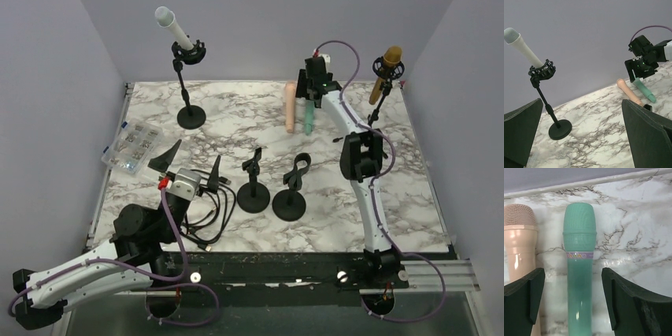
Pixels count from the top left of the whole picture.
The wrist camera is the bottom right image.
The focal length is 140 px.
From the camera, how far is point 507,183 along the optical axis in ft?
0.633

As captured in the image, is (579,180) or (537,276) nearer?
(537,276)

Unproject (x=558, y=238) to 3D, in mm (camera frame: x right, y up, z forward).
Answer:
(-45, 20, 206)

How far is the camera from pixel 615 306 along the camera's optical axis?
99mm

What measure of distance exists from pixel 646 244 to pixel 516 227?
18.2 centimetres

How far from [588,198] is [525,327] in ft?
0.606

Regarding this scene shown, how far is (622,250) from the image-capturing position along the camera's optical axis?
0.209 metres

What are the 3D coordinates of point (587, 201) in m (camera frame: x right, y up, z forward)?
(-0.001, 0.077, 0.210)

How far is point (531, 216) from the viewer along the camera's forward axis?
163 millimetres

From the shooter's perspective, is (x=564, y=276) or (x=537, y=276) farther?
(x=564, y=276)

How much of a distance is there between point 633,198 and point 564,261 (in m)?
0.142

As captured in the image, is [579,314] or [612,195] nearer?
[579,314]

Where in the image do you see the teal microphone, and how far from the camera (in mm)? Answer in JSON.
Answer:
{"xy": [579, 266], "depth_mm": 170}

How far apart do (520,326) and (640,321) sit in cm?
7.2

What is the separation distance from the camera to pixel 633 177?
0.215 meters

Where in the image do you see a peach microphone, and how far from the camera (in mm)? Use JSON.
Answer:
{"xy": [518, 249], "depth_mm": 164}

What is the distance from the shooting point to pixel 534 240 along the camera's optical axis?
0.553 feet

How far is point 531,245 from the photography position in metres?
0.167

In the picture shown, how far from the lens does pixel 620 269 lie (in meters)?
0.208
